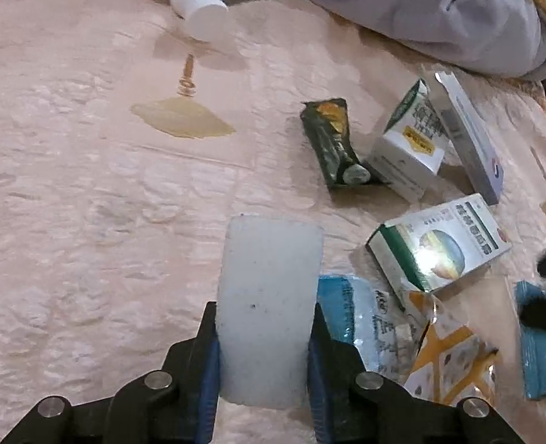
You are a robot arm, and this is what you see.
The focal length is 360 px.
Please tell me the depth of the point at x=333, y=277 as seen from the camera. (in centimeters) Roughly is fine.
18 cm
Please tell me the depth of the point at x=192, y=411 as seen from the camera. (in centimeters) Roughly is fine.
7 cm
Please tell me the depth of the point at x=128, y=66 as seen from the camera. (in centimeters) Roughly is fine.
25 cm
Please tell me the depth of the point at x=319, y=208 as seen from the camera. (in centimeters) Roughly is fine.
23 cm
Please tell me the depth of the point at x=504, y=84 as seen from the camera. (in centimeters) Roughly is fine.
38 cm
Please tell me the depth of the point at x=355, y=57 as seen from the camera. (in centimeters) Roughly is fine.
34 cm
What's the camera depth reading for the point at x=446, y=204 (centimeters)? Roughly is fine.
22 cm
Tell me how far it is between the point at x=192, y=411 and the point at x=319, y=208. (in centimeters) Roughly is fine.
17 cm
